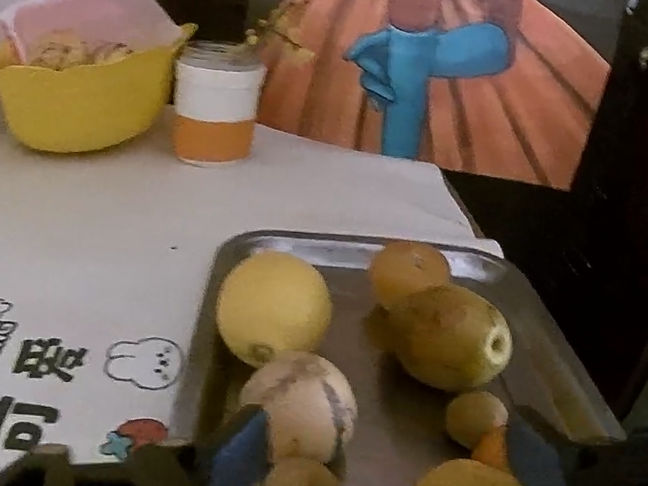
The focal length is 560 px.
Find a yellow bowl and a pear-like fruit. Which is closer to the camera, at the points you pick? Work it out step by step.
Yellow bowl: pixel (74, 102), depth ≈ 39.9 cm
Pear-like fruit: pixel (447, 337), depth ≈ 25.4 cm
Depths: 25.4 < 39.9
Closer to the camera: pear-like fruit
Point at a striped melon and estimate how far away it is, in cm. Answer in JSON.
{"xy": [299, 406], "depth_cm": 20.5}
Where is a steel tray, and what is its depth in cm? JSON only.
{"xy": [542, 319], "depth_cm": 33.7}
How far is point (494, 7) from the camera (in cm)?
78.3
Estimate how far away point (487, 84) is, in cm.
84.9
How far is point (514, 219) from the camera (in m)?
0.985
